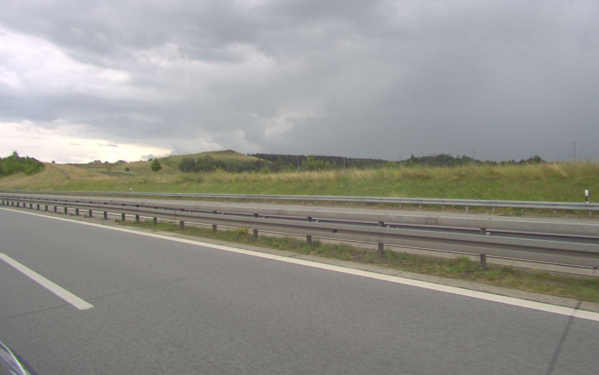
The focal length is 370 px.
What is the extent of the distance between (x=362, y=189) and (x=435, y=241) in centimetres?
2038

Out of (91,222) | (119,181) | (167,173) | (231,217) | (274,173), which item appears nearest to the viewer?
(231,217)

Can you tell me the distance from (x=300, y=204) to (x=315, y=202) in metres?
1.11

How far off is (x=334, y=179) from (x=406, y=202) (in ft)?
29.5

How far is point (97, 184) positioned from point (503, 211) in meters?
65.5

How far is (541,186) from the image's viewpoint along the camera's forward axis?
1946 centimetres

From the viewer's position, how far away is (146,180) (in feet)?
175

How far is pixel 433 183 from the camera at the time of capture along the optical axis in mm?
23676

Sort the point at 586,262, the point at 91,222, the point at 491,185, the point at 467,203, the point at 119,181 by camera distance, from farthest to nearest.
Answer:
1. the point at 119,181
2. the point at 491,185
3. the point at 467,203
4. the point at 91,222
5. the point at 586,262

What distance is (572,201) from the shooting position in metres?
17.4

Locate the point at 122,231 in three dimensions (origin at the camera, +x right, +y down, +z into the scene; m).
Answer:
(-5.94, 1.42, 12.70)

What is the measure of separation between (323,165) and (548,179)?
25012 mm

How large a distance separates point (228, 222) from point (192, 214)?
1757 millimetres

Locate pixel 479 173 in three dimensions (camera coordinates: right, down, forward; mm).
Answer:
(11116, -826, 22392)

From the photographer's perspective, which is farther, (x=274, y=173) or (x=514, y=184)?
(x=274, y=173)

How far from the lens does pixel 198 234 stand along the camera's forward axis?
38.4ft

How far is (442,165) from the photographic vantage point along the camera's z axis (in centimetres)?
2421

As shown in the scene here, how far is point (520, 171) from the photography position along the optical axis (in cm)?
2104

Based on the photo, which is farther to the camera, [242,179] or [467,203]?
[242,179]

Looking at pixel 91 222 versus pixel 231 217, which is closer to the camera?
pixel 231 217

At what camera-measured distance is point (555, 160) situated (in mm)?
20329

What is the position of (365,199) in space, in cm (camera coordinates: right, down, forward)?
(431, 78, 2382)

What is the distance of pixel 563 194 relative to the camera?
1806cm
